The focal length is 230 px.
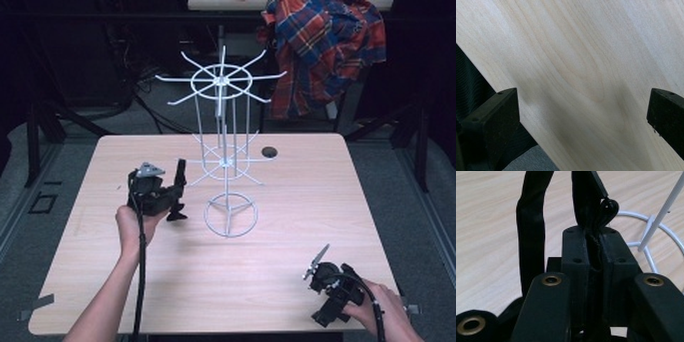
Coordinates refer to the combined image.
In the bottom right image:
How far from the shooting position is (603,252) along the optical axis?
0.092 metres

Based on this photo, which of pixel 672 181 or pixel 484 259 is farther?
pixel 672 181

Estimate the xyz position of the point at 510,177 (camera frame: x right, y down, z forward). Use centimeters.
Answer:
(-8.1, -10.7, 31.4)

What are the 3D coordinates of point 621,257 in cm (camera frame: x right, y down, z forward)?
(1.9, 0.0, 8.7)

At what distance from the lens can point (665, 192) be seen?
33.5cm

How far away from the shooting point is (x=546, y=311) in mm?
64

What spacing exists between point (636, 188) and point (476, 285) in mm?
246

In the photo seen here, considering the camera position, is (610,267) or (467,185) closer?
(610,267)

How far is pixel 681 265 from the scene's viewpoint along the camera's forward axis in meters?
0.270

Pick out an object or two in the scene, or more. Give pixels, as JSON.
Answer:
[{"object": "flat dark strap", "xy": [534, 209]}]

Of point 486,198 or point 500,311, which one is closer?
point 500,311

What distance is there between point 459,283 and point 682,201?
0.305 metres

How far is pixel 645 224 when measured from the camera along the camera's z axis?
0.975 ft

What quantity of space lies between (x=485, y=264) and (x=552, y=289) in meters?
0.191

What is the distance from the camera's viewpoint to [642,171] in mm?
354

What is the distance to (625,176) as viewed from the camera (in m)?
0.344

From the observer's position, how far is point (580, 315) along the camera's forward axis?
0.087m

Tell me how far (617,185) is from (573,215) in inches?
3.57
